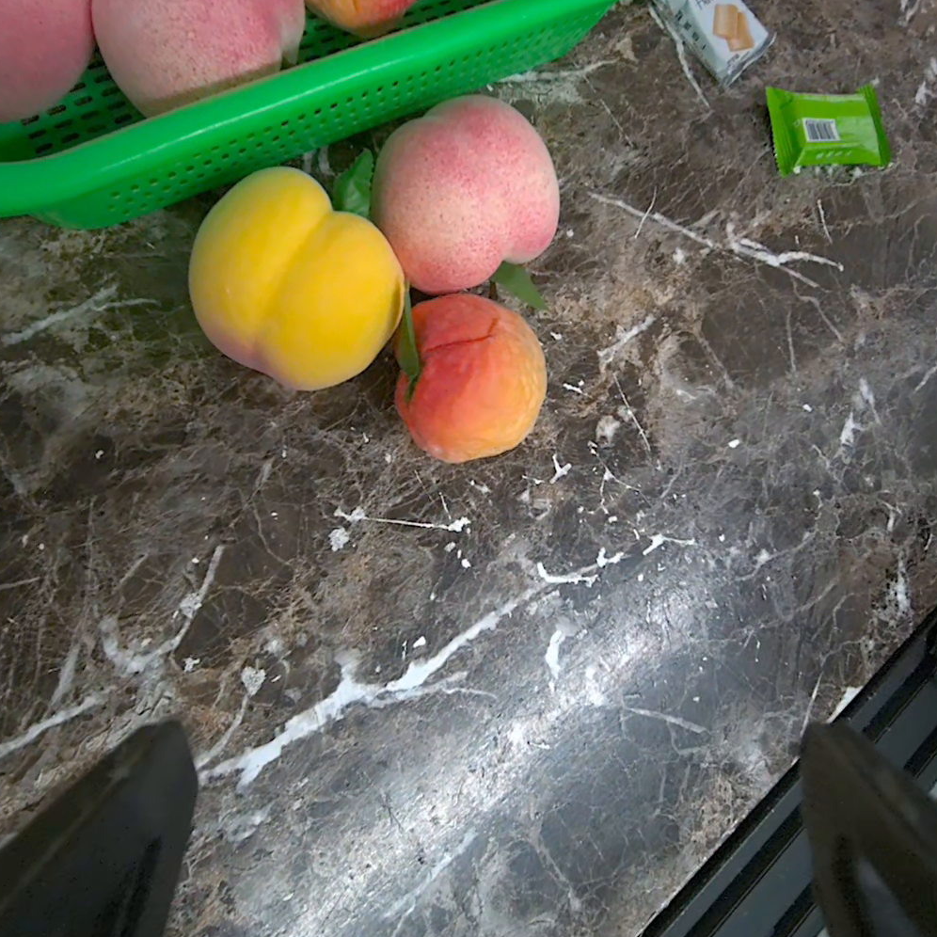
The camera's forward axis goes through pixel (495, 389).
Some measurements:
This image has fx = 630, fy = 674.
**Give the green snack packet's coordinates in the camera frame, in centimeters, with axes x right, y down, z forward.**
(21.1, -15.6, 39.7)

